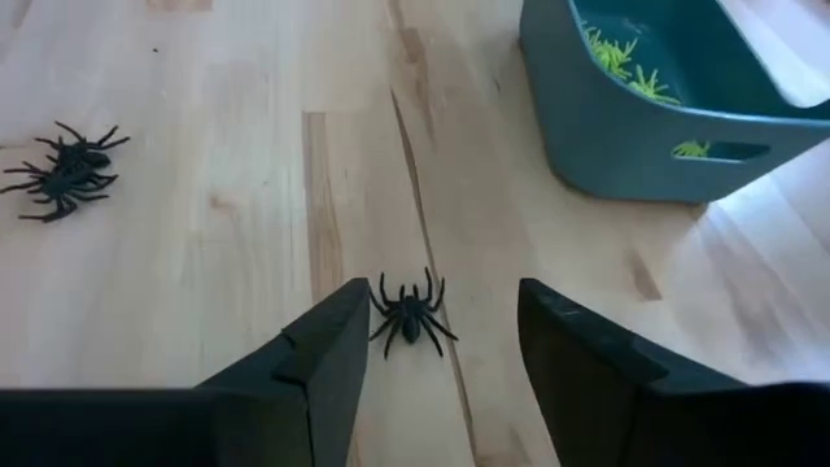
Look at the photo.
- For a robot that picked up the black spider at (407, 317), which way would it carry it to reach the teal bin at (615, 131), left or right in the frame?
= right
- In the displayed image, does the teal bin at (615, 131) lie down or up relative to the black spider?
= up
